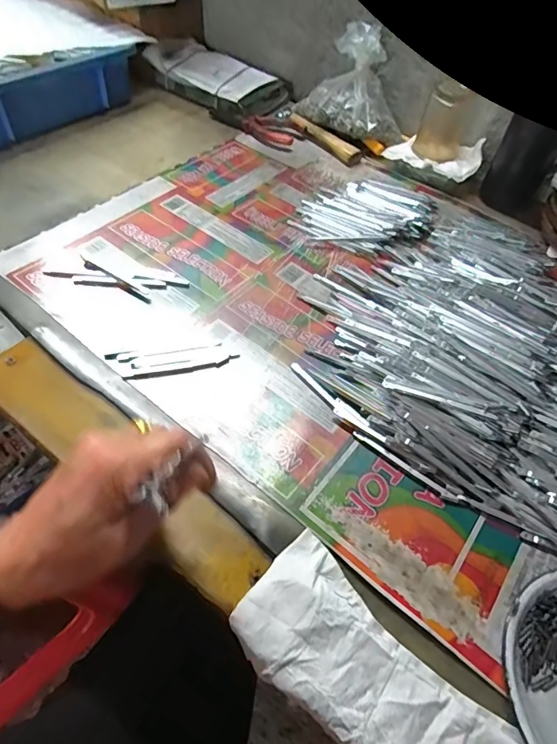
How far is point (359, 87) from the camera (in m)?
0.580
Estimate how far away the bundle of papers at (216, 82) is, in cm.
70.2
